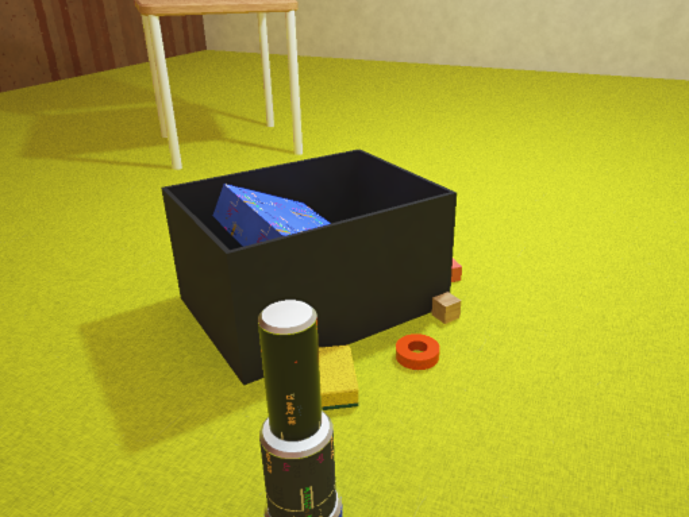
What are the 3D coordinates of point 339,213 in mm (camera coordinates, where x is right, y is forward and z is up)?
(-10, 1208, 93)

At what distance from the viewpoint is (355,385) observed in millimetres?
815

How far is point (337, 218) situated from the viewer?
3.964ft

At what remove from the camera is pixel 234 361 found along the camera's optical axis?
2.886 feet

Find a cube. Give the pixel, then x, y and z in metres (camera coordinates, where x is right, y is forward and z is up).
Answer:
[446, 308], at (0.175, 0.984, -0.085)

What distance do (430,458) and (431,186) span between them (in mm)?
461

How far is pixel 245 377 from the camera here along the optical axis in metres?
0.866

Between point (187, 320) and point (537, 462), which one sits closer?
point (537, 462)

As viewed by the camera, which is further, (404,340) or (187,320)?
(187,320)

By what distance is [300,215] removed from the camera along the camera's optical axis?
100.7cm

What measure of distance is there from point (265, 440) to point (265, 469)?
3.5 cm

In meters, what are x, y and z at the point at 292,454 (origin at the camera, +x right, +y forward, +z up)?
(-0.049, 0.558, -0.187)

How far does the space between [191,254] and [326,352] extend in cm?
26.9

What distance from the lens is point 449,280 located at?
3.361 ft

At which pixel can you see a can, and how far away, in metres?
(291, 370), 0.524 metres

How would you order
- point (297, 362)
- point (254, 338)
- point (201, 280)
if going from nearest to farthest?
point (297, 362), point (254, 338), point (201, 280)

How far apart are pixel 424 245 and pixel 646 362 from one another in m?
0.394

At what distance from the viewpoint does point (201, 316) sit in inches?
38.88

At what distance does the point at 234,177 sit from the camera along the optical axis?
1.053 metres
